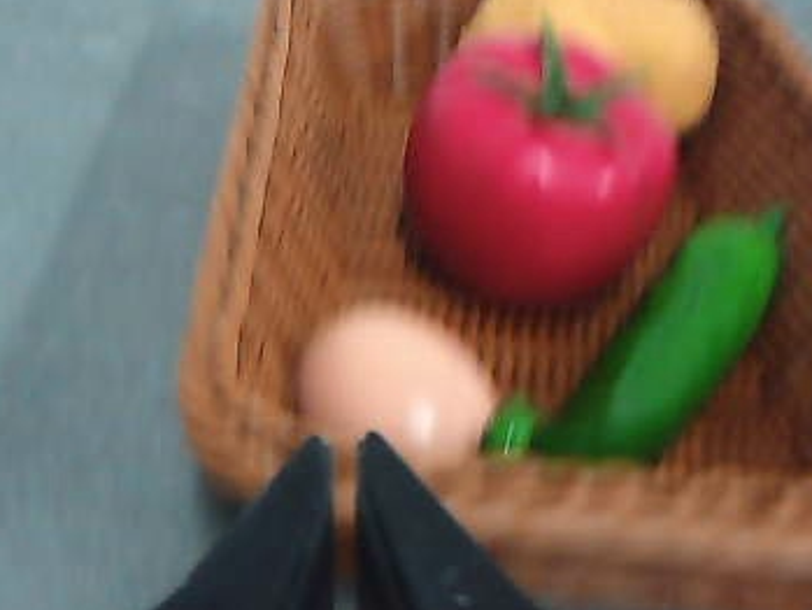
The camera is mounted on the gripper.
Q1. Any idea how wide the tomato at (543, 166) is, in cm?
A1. 7.5 cm

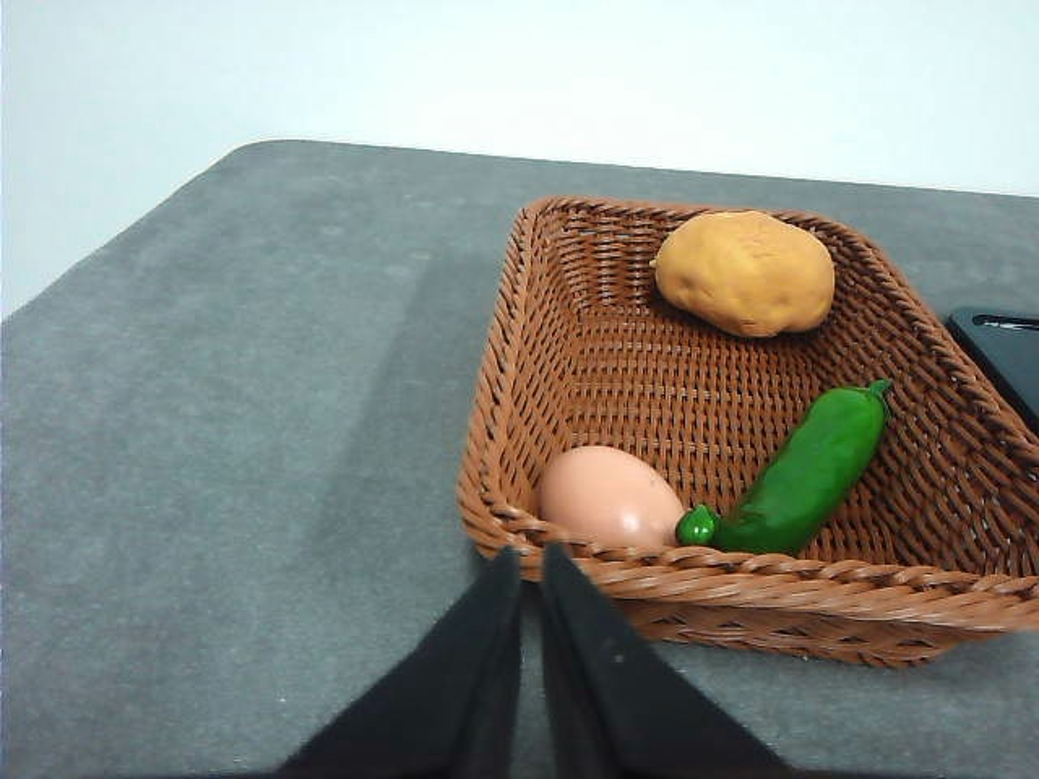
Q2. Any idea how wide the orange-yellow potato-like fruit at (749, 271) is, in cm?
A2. 6.3 cm

